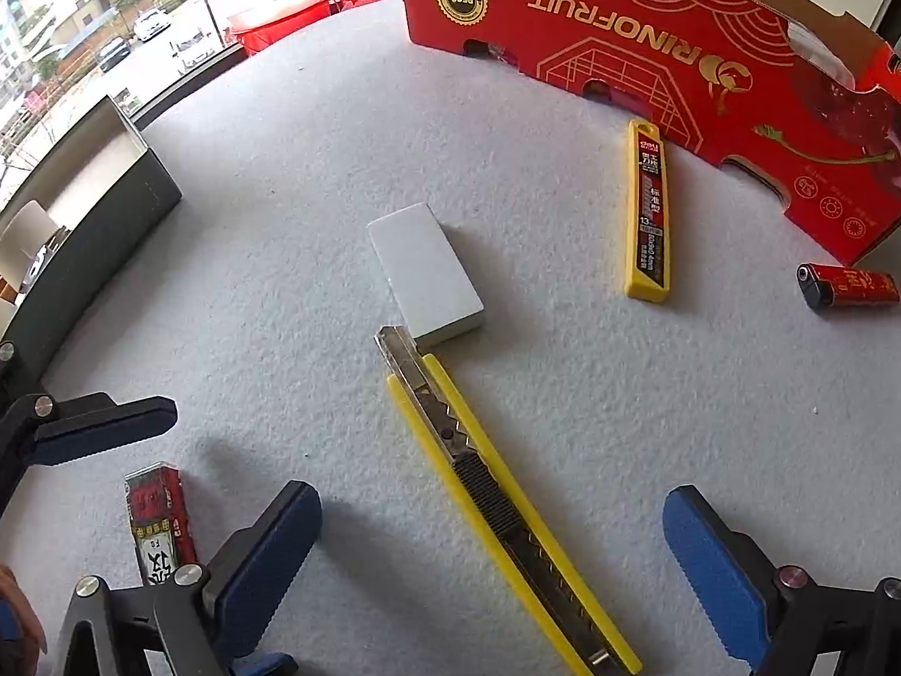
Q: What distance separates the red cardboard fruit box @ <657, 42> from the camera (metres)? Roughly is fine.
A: 0.13 metres
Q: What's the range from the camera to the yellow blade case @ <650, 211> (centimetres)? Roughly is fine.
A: 14 centimetres
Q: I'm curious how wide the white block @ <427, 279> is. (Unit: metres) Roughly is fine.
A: 0.02 metres
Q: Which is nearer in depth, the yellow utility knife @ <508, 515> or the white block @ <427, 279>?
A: the yellow utility knife
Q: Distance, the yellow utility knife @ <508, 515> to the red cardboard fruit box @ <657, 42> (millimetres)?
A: 189 millimetres
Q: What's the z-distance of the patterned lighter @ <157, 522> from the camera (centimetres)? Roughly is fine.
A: 10 centimetres
